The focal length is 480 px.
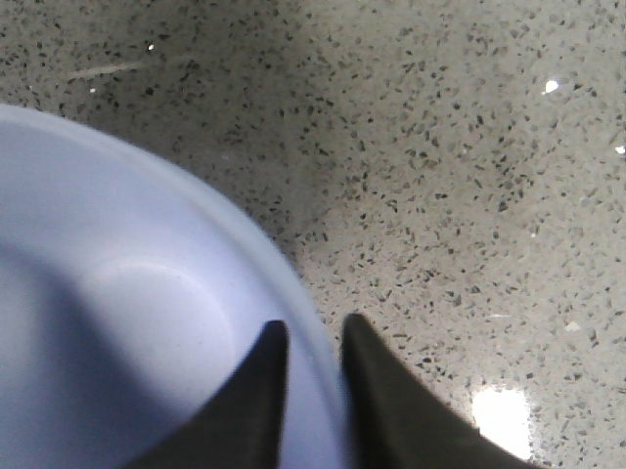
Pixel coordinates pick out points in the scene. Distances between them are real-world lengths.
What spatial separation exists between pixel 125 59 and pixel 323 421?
13.2 centimetres

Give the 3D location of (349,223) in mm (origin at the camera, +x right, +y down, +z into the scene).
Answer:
(11, 0, 161)

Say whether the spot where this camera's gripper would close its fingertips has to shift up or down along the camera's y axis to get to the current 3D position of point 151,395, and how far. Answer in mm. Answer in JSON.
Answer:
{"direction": "down", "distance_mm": 27}

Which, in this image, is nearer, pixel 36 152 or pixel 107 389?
pixel 36 152

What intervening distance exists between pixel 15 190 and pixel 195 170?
0.182 feet

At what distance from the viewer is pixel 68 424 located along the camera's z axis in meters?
0.17

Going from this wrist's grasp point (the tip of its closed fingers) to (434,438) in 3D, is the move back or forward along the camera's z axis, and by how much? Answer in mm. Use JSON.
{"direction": "back", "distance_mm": 50}

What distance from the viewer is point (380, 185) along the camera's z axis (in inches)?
6.27

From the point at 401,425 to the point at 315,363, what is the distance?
52 mm

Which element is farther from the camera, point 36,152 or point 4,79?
point 4,79

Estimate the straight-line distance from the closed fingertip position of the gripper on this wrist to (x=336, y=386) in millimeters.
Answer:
11

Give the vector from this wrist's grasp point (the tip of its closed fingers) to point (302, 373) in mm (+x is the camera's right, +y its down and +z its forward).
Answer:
(-4, 5, 0)

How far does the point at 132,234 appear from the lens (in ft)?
0.53

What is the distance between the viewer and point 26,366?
0.17 m

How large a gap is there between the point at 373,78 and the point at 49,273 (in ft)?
0.42

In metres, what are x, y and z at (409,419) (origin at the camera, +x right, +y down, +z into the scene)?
(0.014, 0.029, 0.072)

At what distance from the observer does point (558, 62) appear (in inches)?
5.95

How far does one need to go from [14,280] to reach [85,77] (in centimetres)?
7.4

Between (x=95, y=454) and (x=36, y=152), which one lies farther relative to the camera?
(x=95, y=454)

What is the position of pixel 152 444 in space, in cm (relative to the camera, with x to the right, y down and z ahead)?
(-5.5, 7.4, 16.2)

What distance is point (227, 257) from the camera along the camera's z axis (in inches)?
6.13

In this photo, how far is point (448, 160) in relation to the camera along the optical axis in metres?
0.16

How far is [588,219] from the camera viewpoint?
15.4cm

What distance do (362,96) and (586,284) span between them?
0.311 ft

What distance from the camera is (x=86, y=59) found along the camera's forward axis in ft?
0.54
